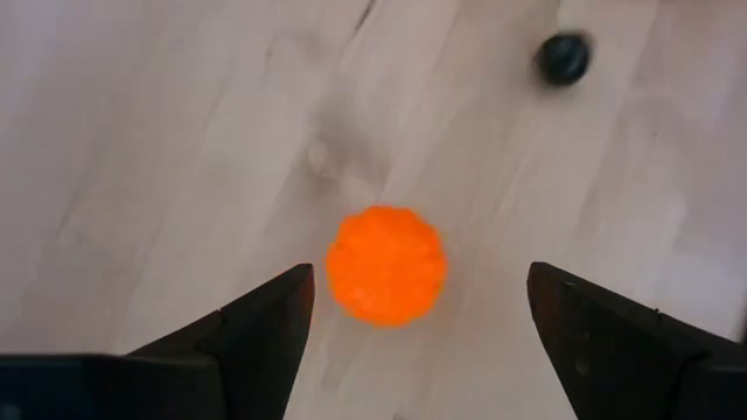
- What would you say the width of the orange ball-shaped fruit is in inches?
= 2.0
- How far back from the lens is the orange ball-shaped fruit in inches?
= 6.0
